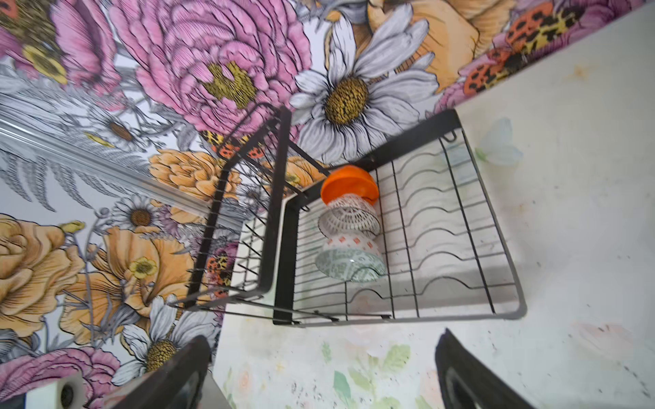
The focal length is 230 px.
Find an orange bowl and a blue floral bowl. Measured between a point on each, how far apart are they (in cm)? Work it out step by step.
Orange bowl: at (349, 179), depth ≈ 41.9 cm
Blue floral bowl: at (346, 264), depth ≈ 44.2 cm
Difference in the image plane ≈ 15.0 cm
Depth difference = 44.2 − 41.9 = 2.3 cm
Distance = √(difference in the image plane² + depth difference²) = √(15.0² + 2.3²) = 15.2 cm
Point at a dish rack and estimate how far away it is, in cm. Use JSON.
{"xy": [451, 278], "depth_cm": 32.3}
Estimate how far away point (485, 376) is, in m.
0.068
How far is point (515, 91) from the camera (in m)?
0.366
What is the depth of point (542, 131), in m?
0.322
